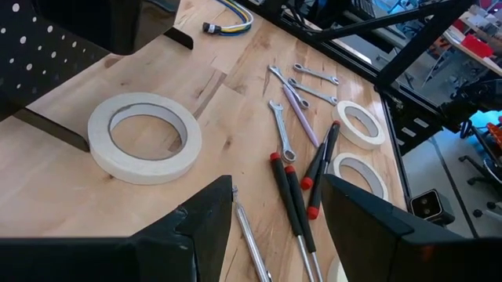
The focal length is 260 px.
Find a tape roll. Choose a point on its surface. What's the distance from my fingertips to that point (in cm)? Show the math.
Where the fingertips would meet: at (276, 187), depth ≈ 11.0 cm
Tape roll: at (133, 169), depth ≈ 23.9 cm
Ahead = object depth - fingertip depth = 23.9 - 11.0 = 12.9 cm
Right of the fingertips ≈ -12.3 cm
Down from the fingertips ≈ 0.6 cm
Straight-line distance = √(ahead² + right² + down²) = √(12.9² + (-12.3)² + 0.6²) = 17.8 cm
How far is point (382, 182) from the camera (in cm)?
39.9
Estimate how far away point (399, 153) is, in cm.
52.2
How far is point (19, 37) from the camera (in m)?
0.193
